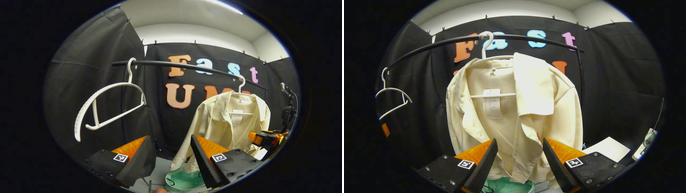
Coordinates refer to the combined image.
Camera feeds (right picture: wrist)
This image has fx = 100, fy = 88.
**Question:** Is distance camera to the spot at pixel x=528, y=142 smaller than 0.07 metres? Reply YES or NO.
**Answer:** NO.

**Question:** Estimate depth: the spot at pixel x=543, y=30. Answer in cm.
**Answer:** 80.4 centimetres.

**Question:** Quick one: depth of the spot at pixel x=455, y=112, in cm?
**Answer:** About 26.1 centimetres from the camera.

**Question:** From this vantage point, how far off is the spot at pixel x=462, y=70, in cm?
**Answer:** Estimated at 22.1 centimetres.

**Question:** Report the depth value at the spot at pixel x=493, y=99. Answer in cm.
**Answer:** Its depth is about 23.7 centimetres.

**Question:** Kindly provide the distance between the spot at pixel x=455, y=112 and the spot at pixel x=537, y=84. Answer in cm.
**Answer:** 25.9 centimetres or so.

